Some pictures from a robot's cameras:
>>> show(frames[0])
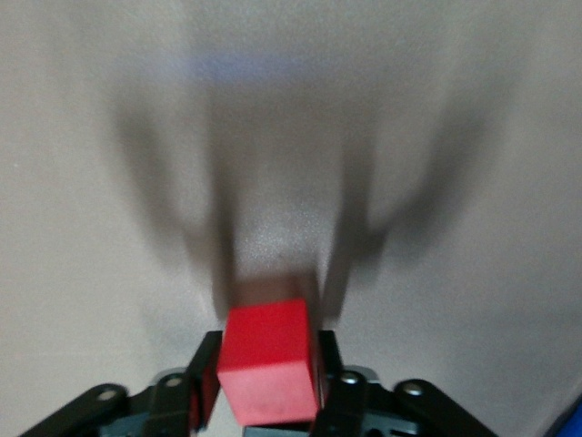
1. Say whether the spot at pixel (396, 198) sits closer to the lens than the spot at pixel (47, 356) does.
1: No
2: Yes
2
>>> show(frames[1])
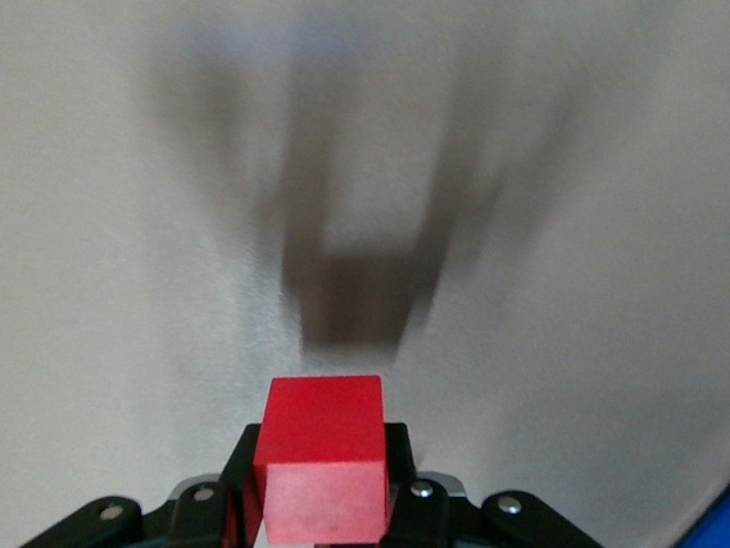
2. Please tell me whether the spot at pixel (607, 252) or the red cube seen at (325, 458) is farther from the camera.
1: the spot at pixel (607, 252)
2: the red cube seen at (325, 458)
1
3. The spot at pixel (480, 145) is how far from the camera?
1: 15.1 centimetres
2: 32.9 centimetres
1
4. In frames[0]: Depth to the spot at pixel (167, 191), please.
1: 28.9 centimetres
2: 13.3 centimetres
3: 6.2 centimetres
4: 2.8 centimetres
2
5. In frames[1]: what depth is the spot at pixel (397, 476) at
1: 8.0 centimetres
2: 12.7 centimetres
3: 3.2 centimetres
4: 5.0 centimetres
2
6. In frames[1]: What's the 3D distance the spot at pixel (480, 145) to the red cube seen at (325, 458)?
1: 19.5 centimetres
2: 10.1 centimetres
2
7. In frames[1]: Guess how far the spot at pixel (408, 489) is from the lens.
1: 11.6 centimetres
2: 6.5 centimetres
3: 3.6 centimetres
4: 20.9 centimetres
1
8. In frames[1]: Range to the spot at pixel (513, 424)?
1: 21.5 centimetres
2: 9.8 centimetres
1
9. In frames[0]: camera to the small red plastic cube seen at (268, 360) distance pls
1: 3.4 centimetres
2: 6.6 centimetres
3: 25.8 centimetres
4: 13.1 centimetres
4
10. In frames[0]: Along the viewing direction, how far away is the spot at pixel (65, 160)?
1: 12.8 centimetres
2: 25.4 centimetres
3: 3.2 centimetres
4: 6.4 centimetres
1
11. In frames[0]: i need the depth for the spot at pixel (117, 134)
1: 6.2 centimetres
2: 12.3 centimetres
2
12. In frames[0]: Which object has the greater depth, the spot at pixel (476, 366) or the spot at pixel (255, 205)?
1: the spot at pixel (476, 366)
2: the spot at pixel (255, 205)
1
